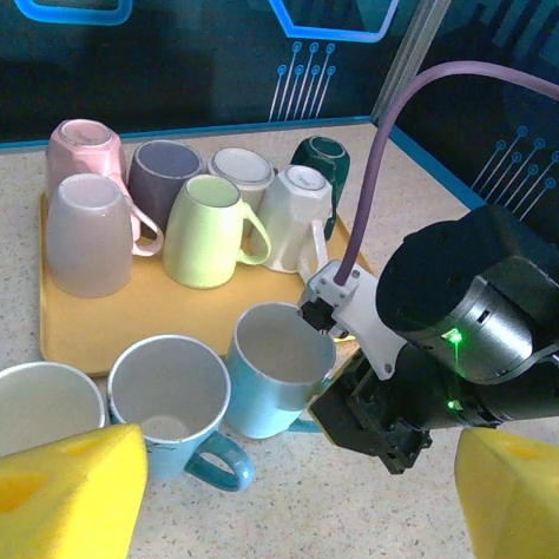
<question>Which way should the wrist camera pan, right or left, to bring the pink mug at column 85, row 146 to the middle of the image?</question>
<answer>left</answer>
<question>Does nudging the light blue mug at column 169, row 383 toward the right edge of the picture mean closing in on the pink mug at column 85, row 146 sideways?</question>
<answer>no</answer>
<question>With the picture turned half a revolution, where would the handle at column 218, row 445 lie relative to the gripper, left or right?</question>
<answer>right</answer>
<question>Which side of the handle is its far side from the gripper, left or right, as the camera sees it?</question>
<answer>left</answer>
